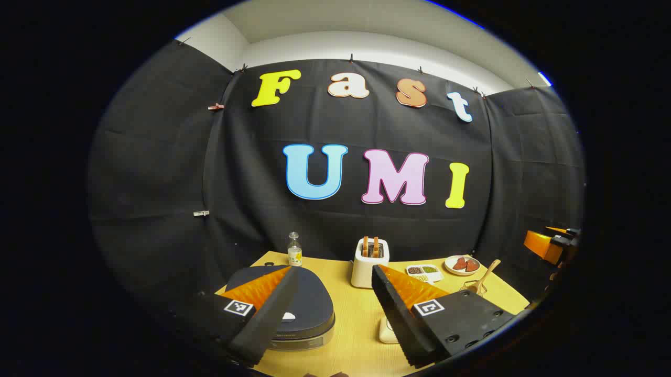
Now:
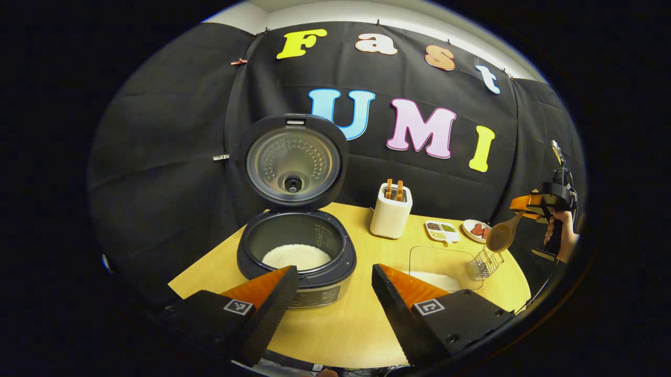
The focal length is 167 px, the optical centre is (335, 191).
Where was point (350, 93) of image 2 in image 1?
[323, 148]
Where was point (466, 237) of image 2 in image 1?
[449, 274]
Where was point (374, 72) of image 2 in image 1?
[346, 121]
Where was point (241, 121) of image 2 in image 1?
[219, 175]
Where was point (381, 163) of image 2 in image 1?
[356, 218]
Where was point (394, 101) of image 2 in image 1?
[367, 153]
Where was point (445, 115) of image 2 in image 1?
[418, 160]
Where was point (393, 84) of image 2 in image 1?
[365, 132]
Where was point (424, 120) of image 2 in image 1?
[397, 169]
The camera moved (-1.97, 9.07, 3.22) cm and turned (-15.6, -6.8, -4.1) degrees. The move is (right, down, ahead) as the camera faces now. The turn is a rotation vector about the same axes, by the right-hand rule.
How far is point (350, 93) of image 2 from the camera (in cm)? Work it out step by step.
Match in image 1: (323, 148)
Lens distortion: too large to triangulate
Estimated depth ~ 68.8 cm
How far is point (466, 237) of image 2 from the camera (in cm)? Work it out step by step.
Match in image 1: (449, 274)
Lens distortion: too large to triangulate
Estimated depth ~ 55.0 cm
